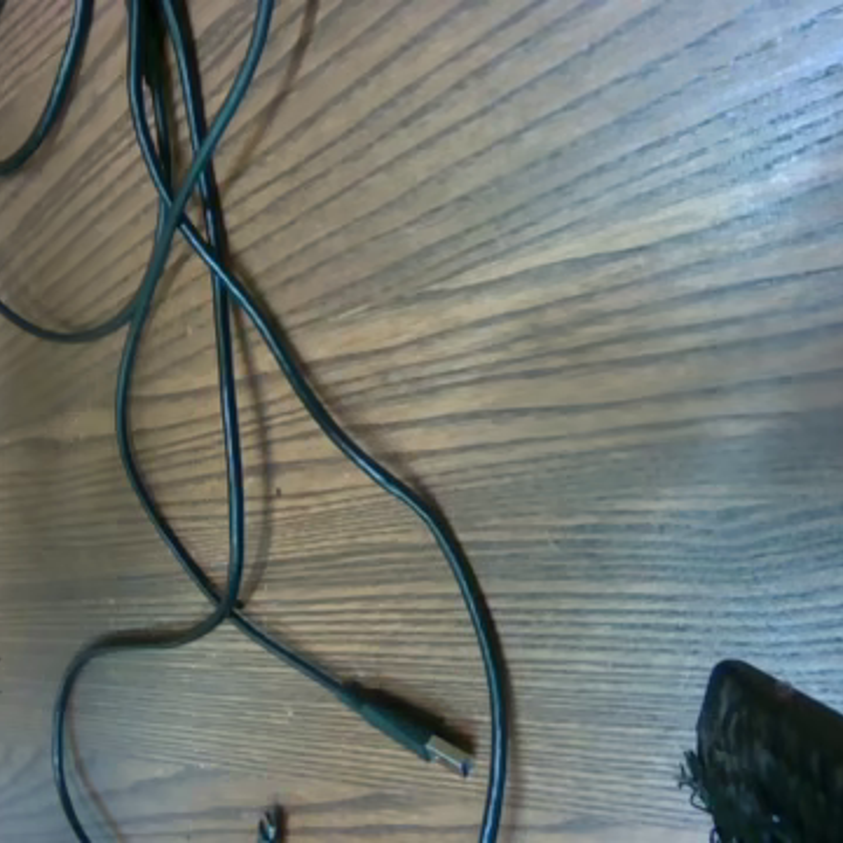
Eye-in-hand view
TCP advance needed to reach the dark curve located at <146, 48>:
19.9cm.
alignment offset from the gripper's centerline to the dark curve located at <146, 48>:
6.2cm left; 7.8cm up.
